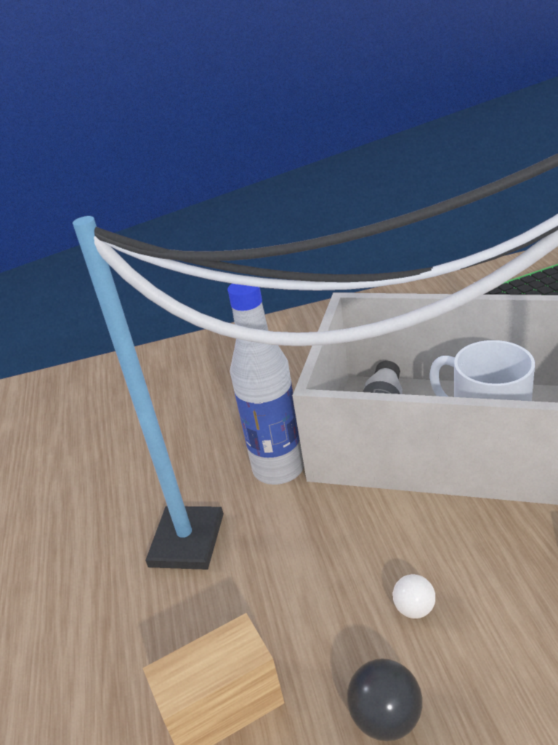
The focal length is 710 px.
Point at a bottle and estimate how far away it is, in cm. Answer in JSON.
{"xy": [264, 395], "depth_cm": 70.4}
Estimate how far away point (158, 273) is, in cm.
301.1
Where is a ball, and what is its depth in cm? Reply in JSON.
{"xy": [413, 596], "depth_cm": 59.9}
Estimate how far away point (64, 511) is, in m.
0.79
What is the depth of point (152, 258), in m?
0.53
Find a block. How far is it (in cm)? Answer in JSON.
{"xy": [215, 684], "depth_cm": 52.6}
